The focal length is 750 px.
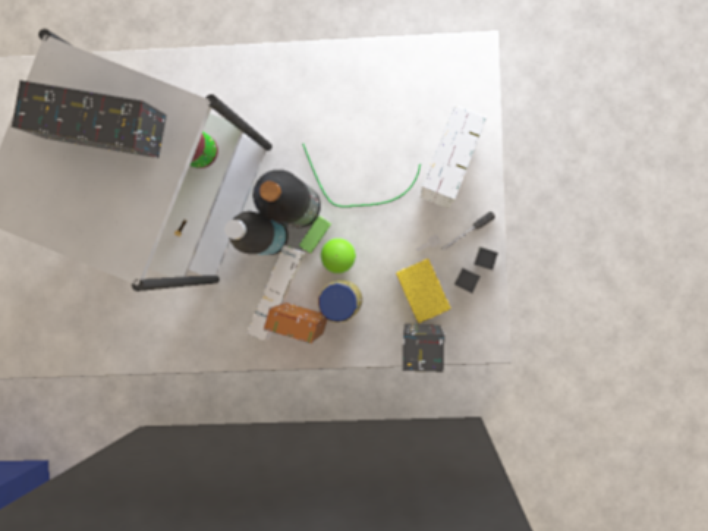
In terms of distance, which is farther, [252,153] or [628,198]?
[628,198]

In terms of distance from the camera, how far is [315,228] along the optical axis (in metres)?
1.474

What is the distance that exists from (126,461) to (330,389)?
66.3cm

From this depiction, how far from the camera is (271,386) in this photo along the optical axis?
2378 millimetres

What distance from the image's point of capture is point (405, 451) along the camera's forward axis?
1.939m

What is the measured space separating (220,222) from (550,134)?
1242mm

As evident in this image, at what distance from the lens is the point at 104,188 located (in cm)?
108.8

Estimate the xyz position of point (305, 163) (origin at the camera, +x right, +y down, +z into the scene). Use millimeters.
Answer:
(-96, -203, 1492)

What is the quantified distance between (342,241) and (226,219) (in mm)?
240

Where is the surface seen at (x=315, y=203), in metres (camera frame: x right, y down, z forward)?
(-0.072, -0.117, 1.409)

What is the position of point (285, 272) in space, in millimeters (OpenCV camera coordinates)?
(-133, 13, 1450)

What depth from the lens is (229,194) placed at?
148.8 cm

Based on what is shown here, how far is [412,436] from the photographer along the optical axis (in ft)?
6.888

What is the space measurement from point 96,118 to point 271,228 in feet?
1.331

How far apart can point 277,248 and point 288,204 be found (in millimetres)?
215

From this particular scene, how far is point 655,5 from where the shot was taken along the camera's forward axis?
7.489 ft

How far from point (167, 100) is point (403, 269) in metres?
0.576

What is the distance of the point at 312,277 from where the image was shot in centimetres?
149.2

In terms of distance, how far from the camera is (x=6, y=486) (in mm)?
2180
